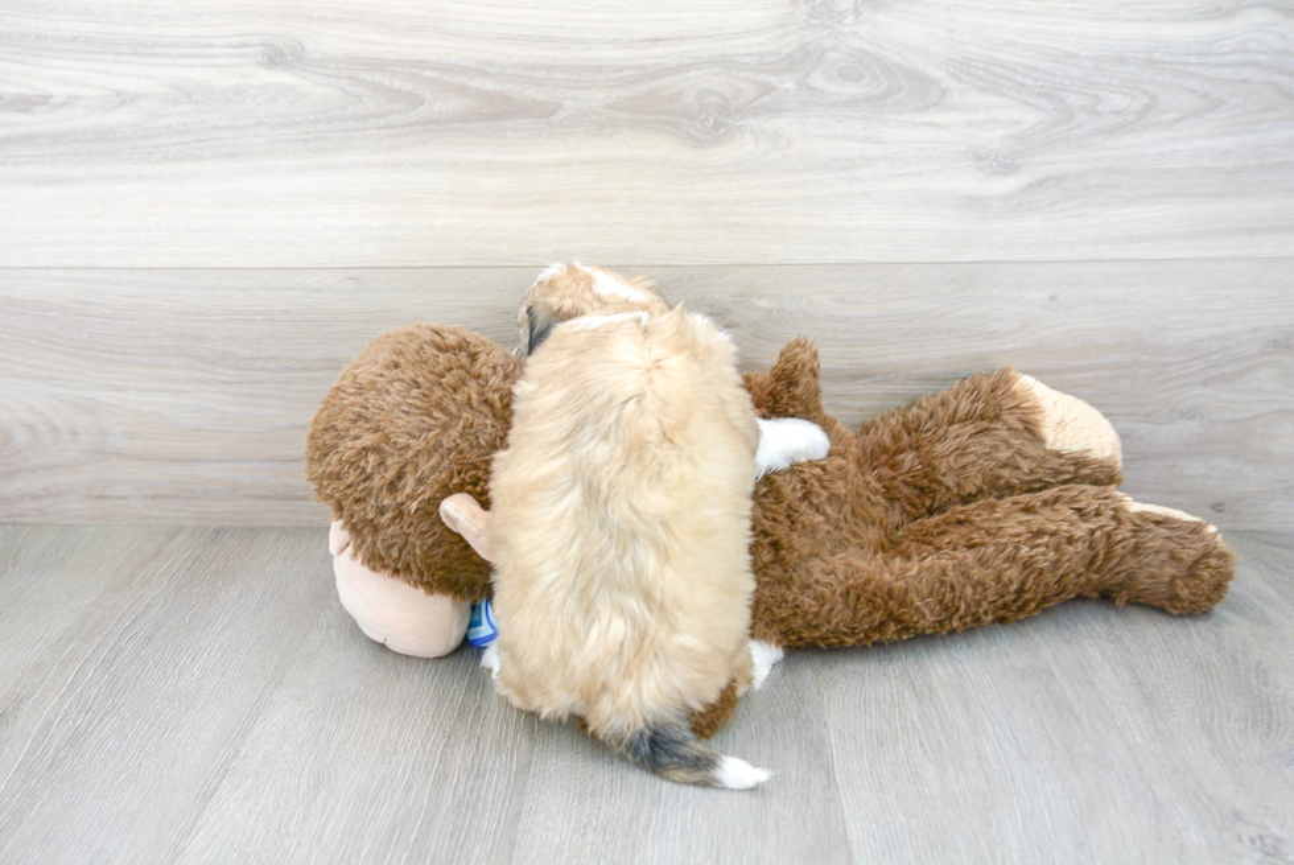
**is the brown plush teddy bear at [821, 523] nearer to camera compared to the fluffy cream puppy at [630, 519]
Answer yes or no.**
no

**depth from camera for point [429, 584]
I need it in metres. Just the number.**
0.640

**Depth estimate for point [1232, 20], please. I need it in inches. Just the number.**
26.2

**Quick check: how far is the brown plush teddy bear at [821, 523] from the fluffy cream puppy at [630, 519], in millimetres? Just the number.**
164

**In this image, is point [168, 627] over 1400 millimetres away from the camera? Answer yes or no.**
no

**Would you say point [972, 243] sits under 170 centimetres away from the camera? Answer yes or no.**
yes

